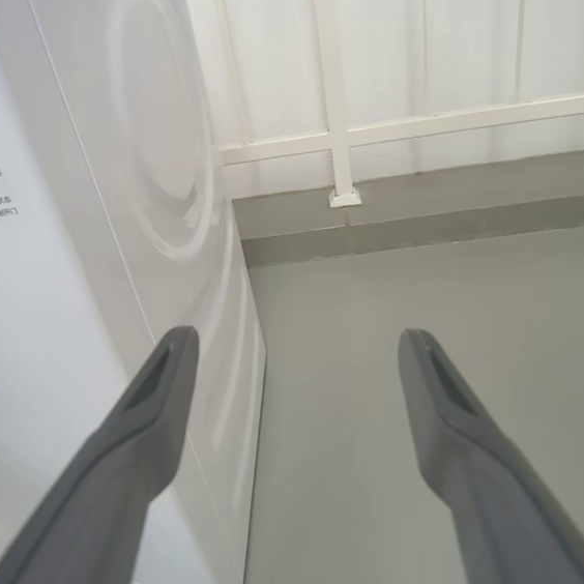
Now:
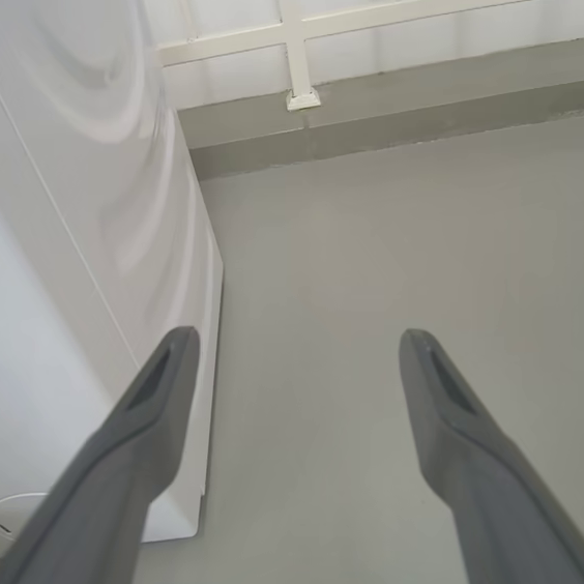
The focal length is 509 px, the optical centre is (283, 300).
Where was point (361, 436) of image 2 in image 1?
[394, 533]
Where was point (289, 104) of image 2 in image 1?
[332, 201]
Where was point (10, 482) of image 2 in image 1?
hidden
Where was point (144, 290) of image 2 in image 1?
[204, 387]
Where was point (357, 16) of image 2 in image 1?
[398, 126]
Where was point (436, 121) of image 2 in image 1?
[470, 223]
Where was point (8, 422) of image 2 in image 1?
hidden
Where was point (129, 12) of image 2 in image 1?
[204, 141]
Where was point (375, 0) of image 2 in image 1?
[415, 113]
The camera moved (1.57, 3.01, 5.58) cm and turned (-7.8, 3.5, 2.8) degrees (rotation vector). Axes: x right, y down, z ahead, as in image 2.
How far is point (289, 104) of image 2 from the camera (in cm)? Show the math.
Match in image 1: (332, 201)
Lens distortion: small
Without the rotation = (332, 201) rotated by (7.8, -3.5, -2.8) degrees = (295, 126)
Shift in y = 126 - 104 = 22 px
Pixels from centre = 126 - 300 = -174 px
Depth = (focal length · move down - pixels from centre · move ahead) / shift = (509 · 3.01 - (-174) · 5.58) / 22 = (1532.09 - (-970.92)) / 22 = 2503.01 / 22 = 113.8 cm
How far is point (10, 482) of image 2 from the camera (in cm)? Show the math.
Match in image 1: hidden, so can't triangulate
Depth ≈ 39.7 cm
